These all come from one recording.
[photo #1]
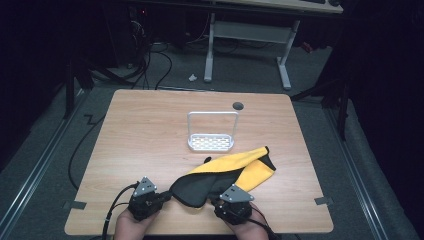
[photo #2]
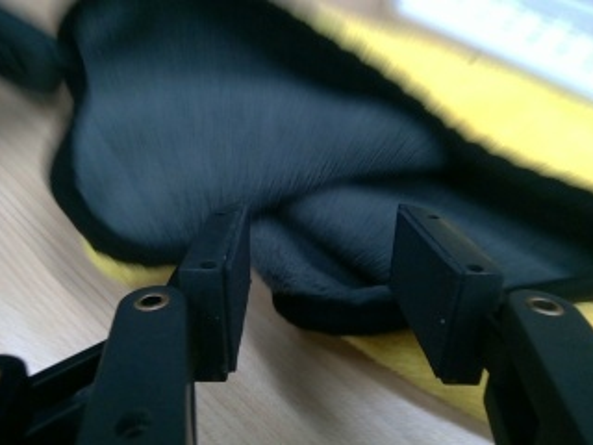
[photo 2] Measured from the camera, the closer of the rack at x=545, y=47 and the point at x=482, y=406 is the point at x=482, y=406.
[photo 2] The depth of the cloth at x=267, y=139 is 171 millimetres.
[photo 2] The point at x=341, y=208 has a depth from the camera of 144 millimetres.
